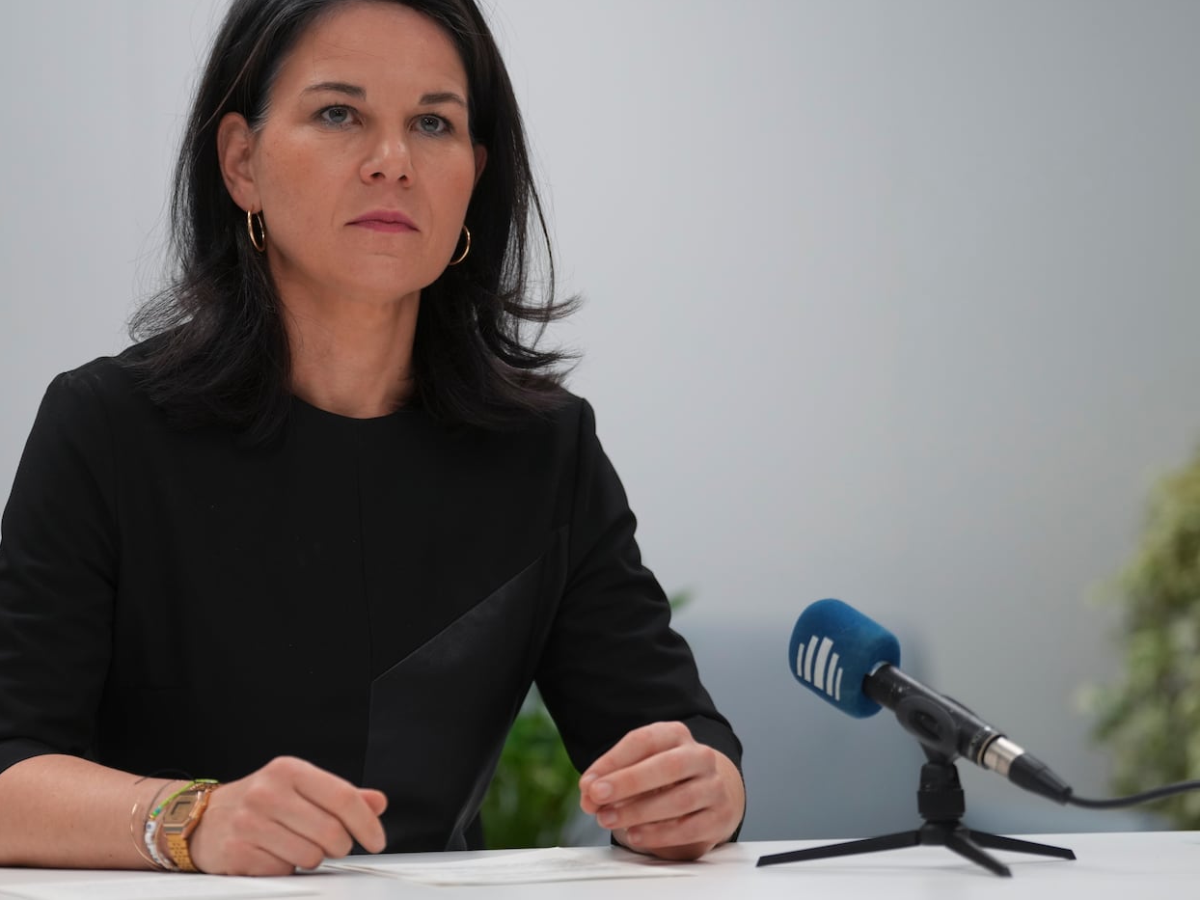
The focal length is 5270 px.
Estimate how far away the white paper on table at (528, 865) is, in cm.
315.1
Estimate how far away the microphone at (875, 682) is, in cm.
317.0
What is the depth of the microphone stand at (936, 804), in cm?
315.4
